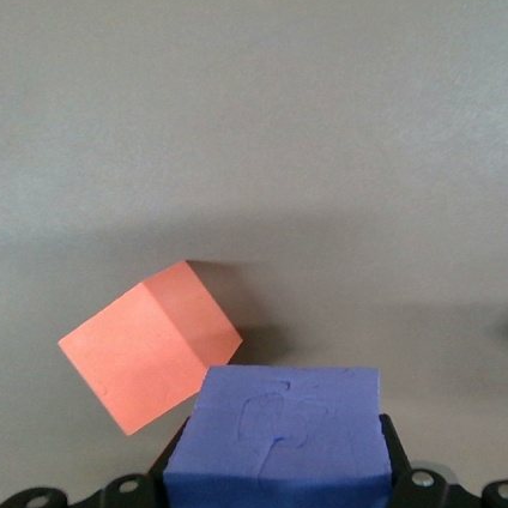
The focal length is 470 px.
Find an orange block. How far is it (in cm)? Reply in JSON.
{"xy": [144, 352], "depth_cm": 23.3}
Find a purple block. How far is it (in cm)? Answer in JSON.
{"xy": [280, 465], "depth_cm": 11.5}
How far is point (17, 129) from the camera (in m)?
0.276
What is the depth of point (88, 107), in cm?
26.9
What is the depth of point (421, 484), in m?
0.110
